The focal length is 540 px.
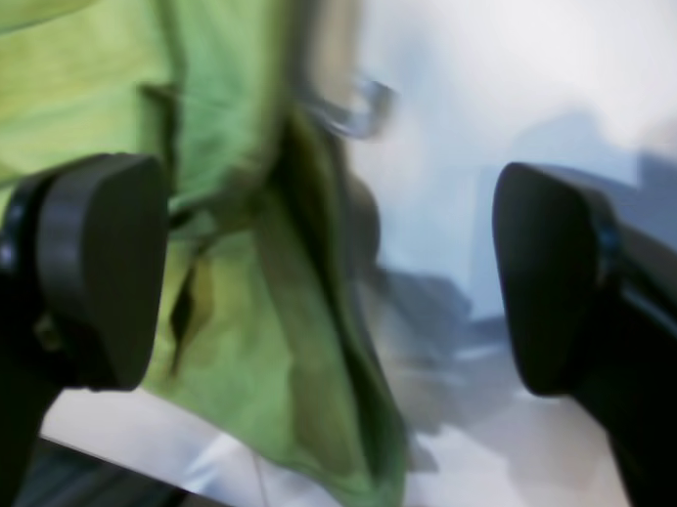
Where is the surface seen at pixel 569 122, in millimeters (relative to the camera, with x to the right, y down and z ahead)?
(51, -29, 118)

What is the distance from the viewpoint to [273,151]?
0.130 meters

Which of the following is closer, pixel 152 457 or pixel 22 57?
pixel 22 57

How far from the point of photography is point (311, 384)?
0.143 metres

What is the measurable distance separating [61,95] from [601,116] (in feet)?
0.432

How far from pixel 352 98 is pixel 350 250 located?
0.042m

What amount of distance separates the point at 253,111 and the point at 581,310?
0.281 feet

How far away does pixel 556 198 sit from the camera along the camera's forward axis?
0.261 feet

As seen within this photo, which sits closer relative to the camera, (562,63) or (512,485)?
(562,63)

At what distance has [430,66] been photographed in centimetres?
12.7

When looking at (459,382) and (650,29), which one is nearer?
(650,29)

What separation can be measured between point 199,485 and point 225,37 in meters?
0.191

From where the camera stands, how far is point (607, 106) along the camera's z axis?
11.4 cm

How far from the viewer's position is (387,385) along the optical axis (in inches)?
6.23

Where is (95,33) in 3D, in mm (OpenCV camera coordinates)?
(-59, -54, 129)

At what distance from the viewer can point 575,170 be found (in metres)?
0.122

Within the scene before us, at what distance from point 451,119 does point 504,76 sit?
15 millimetres

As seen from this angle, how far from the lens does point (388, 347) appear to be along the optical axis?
15.9 centimetres

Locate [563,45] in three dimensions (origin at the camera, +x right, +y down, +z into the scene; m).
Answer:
(0.047, -0.044, 0.113)

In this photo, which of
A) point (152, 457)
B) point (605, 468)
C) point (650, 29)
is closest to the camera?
point (650, 29)

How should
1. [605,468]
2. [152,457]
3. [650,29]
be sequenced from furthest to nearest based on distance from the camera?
[152,457] → [605,468] → [650,29]

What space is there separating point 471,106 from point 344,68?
34mm

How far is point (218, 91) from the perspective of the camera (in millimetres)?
124
